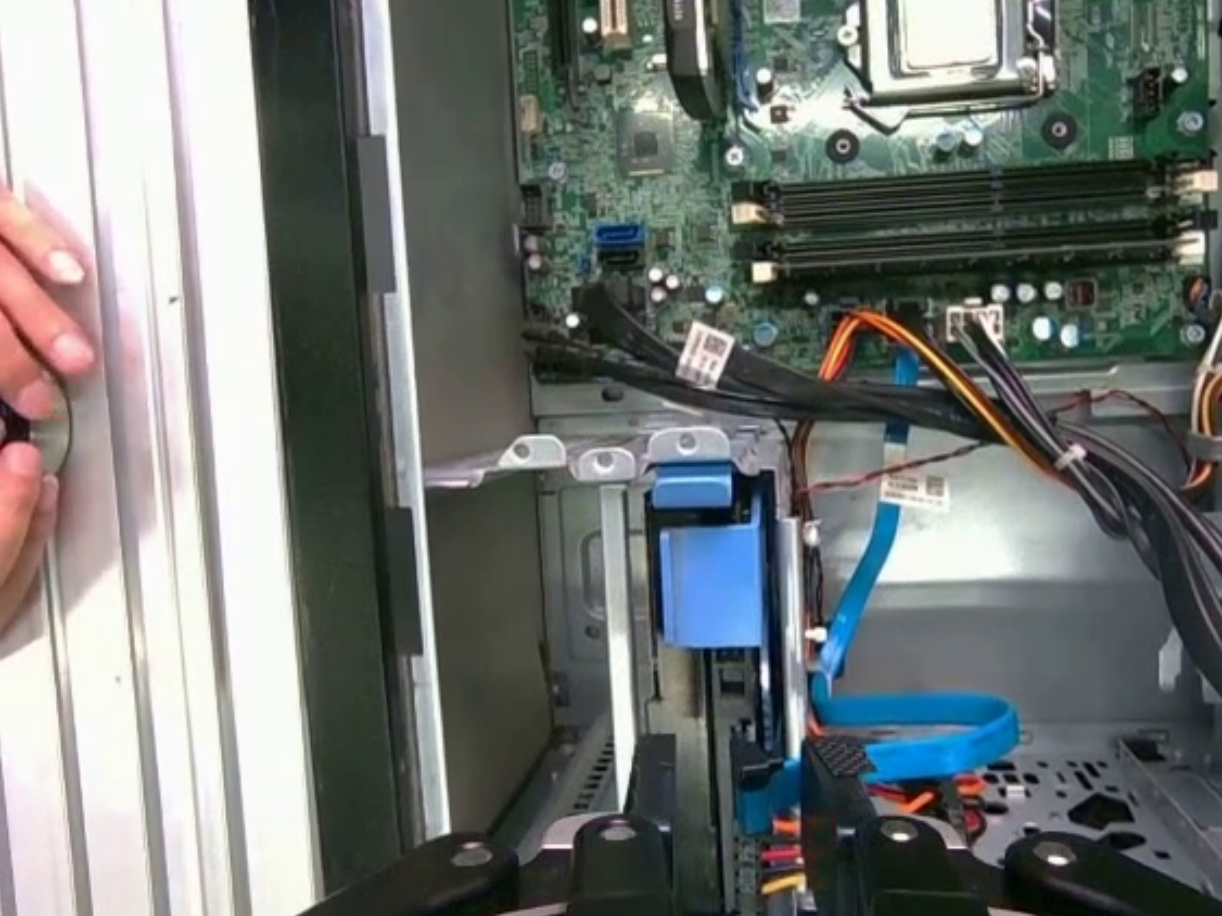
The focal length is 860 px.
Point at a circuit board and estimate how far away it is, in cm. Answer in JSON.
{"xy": [613, 150], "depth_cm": 32.2}
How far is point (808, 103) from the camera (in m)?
0.31
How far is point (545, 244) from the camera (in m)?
0.33
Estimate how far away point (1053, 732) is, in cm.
33.6
